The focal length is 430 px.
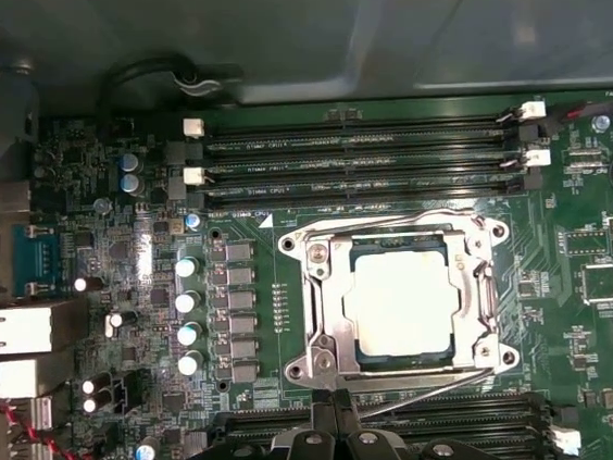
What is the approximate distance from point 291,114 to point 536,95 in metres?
0.11

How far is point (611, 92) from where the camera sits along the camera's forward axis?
196 mm

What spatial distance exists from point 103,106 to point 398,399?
17.1 centimetres

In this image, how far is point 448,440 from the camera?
0.10 m

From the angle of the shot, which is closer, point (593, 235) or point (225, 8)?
point (225, 8)

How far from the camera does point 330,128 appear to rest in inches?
7.58

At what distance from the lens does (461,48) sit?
6.04 inches

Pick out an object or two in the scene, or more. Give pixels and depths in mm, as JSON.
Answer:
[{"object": "cpu cover", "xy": [329, 296], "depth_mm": 184}]

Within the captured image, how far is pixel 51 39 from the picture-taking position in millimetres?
132

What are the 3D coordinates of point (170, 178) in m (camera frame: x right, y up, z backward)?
(-0.059, 0.022, -0.186)

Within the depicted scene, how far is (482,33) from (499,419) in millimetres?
156

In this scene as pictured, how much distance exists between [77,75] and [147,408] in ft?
0.46

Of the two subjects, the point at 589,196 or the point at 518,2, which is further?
the point at 589,196

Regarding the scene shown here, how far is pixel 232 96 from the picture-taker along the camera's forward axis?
7.46 inches

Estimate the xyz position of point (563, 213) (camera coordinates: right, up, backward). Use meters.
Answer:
(0.116, 0.007, -0.192)

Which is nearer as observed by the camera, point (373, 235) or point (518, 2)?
point (518, 2)

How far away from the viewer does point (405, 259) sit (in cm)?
18.3

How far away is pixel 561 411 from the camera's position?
0.558ft
